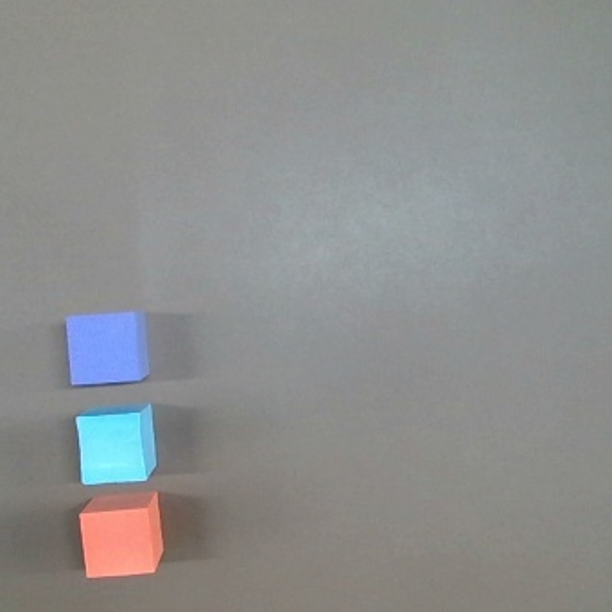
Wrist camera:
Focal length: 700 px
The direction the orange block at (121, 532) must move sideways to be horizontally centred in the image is right.
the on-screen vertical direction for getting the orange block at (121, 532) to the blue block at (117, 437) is up
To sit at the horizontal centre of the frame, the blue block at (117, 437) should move right.
